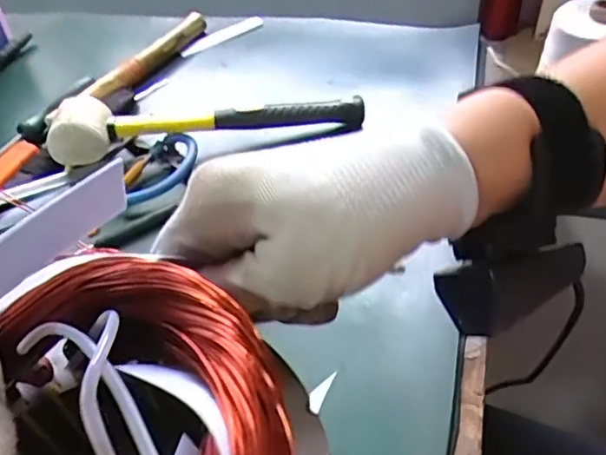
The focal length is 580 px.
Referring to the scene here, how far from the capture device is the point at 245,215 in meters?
0.190

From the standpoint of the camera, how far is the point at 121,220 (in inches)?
19.79

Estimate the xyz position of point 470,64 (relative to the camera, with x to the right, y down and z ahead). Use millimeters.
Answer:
(199, -193, 687)

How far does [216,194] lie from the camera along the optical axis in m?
0.191

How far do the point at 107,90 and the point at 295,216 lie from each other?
1.652 ft

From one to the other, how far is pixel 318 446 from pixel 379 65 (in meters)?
0.624

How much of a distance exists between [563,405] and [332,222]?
1003mm

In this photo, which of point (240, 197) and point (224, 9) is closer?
point (240, 197)

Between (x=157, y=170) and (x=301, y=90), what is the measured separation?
14.19 inches

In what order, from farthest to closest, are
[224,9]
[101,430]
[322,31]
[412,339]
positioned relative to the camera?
[224,9] → [322,31] → [412,339] → [101,430]

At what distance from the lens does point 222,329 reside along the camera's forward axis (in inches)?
6.78

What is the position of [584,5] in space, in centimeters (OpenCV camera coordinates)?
(33.7, -26.5, 69.2)

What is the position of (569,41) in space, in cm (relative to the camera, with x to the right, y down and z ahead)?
(32.7, -22.9, 71.2)

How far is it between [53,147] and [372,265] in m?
0.412

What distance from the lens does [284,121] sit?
0.549 meters

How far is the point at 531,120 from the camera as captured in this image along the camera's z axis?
0.687 ft

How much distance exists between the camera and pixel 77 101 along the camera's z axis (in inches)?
20.79

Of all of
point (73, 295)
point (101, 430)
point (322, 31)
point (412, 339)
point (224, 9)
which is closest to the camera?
point (101, 430)

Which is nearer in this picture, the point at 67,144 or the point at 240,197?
the point at 240,197

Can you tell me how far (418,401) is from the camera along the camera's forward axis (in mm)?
330

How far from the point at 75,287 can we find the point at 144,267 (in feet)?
0.076

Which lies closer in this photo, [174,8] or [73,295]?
[73,295]

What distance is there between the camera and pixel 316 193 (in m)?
0.184
